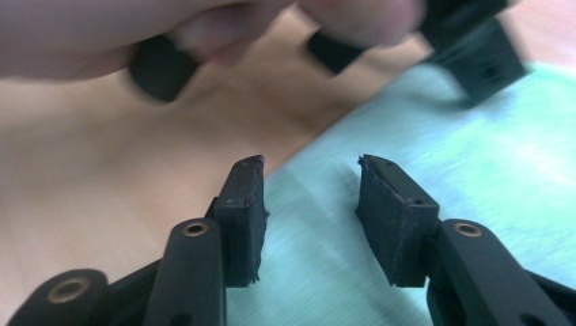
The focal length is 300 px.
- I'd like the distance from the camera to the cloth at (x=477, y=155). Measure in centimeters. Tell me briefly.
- The distance from the camera to the cloth at (x=477, y=155) is 11.7 centimeters.
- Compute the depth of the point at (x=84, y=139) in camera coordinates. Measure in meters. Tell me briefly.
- The distance between the lens and the point at (x=84, y=139) is 0.138 meters.
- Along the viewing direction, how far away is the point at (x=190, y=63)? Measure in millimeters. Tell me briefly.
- The camera is separated from the point at (x=190, y=63) by 106 millimeters.
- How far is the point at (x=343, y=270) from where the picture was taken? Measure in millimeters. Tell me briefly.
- Looking through the camera, the point at (x=343, y=270) is about 94 millimeters away.
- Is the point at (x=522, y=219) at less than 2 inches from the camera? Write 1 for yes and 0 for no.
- 0
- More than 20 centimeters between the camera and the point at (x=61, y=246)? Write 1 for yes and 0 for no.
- 0
